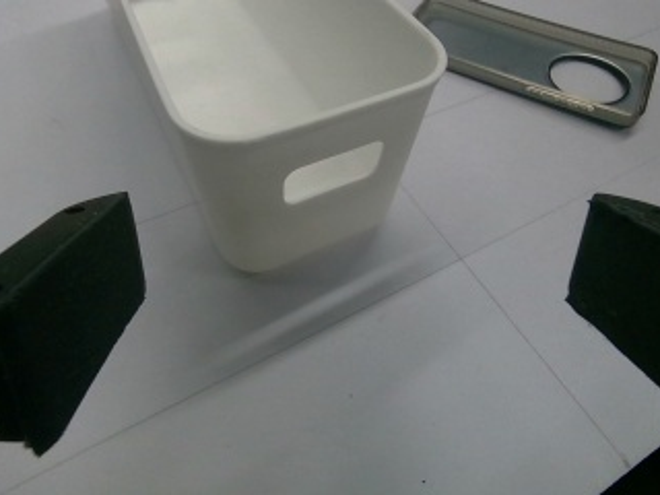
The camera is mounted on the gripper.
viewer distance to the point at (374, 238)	22.8 cm
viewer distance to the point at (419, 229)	23.2 cm
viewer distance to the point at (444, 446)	17.6 cm
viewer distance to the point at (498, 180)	25.3 cm
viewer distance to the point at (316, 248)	21.4 cm
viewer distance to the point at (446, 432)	17.9 cm
